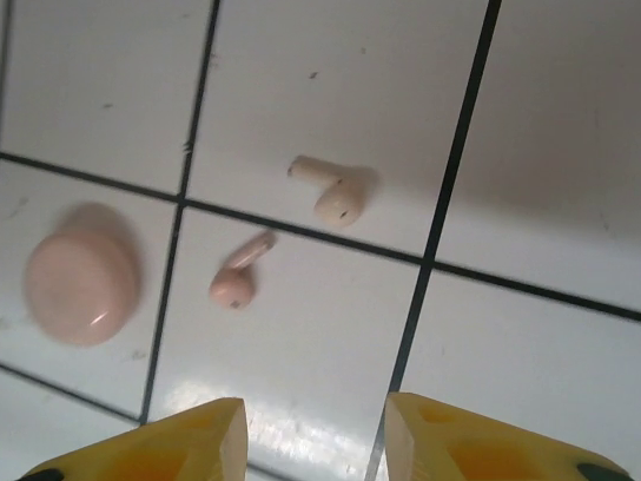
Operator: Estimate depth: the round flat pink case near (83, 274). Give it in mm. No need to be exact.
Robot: About 181 mm.
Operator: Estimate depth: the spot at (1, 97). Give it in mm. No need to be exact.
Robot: About 205 mm.
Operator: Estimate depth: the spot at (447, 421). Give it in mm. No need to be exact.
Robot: About 76 mm.
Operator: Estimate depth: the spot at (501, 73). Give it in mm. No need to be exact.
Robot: About 156 mm.
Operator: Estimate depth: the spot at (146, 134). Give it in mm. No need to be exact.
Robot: About 188 mm.
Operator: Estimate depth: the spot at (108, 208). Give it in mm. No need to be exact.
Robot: About 196 mm.
